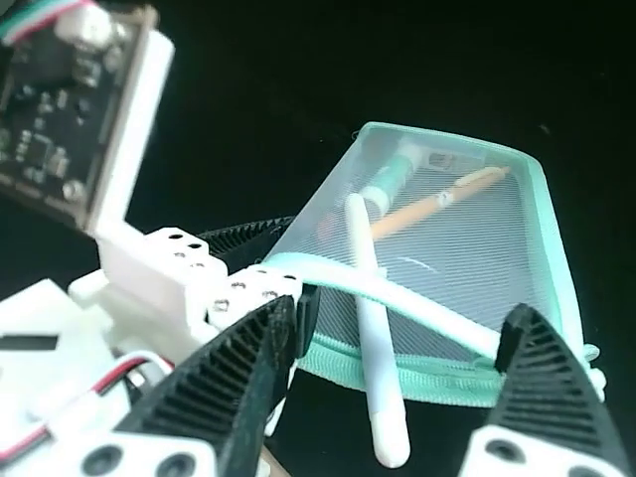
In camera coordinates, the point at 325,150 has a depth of 14.1 inches.
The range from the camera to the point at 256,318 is 4.7 inches.
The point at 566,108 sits 13.2 inches from the camera.
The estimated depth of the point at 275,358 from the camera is 4.7 inches.
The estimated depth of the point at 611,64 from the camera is 13.4 inches.
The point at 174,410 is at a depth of 3.4 inches.
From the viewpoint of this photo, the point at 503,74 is 13.8 inches away.
